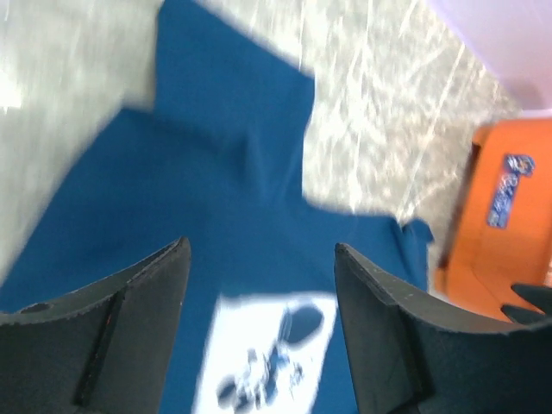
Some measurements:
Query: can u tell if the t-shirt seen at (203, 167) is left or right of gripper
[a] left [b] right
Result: [a] left
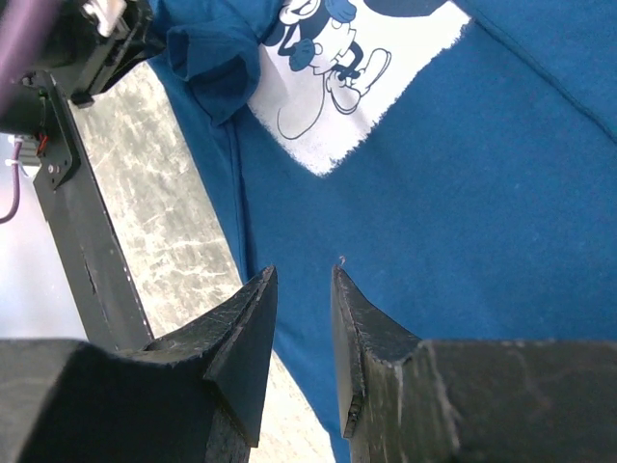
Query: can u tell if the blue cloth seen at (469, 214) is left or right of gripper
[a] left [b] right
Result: [b] right
